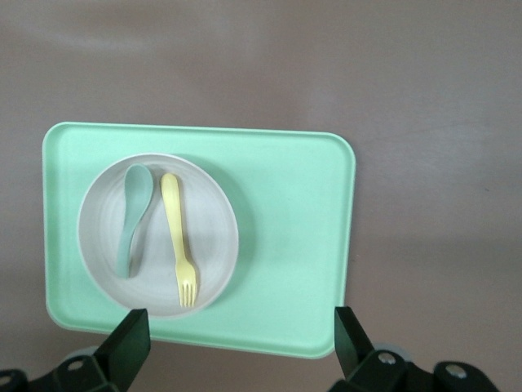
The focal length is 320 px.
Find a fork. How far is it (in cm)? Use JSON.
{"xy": [185, 271], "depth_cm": 37.9}
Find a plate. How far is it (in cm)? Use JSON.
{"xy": [209, 218], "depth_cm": 37.7}
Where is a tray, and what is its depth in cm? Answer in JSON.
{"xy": [285, 181], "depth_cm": 36.5}
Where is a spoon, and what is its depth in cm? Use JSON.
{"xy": [139, 175], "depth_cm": 36.2}
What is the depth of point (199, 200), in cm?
37.6
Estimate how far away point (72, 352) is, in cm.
41.9
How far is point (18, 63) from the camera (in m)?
0.390
